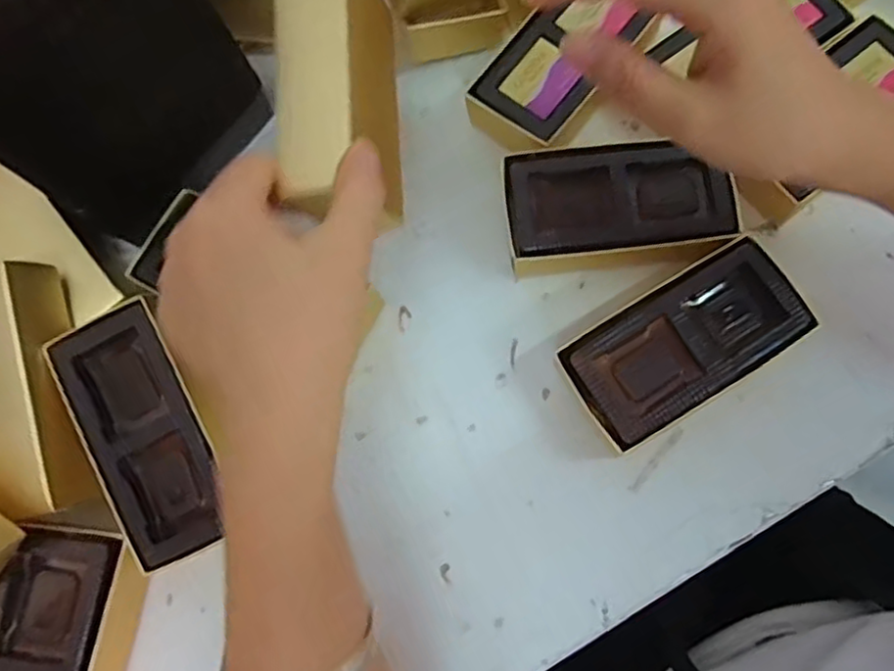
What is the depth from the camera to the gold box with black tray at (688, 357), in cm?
33.2
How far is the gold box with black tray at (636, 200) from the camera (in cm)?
35.3
